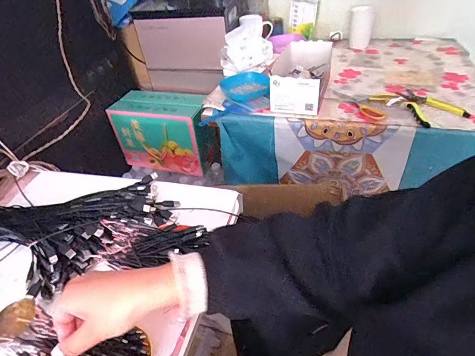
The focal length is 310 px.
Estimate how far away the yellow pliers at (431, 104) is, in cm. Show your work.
Edge pixels: (396, 93), (469, 118)
Physical size across the line of sight ≈ 18.9 cm
Size in pixels = √((469 - 396)² + (118 - 93)²) = 77 px
Depth = focal length × physical size / size in pixels = 310 × 18.9 / 77 = 76.1 cm
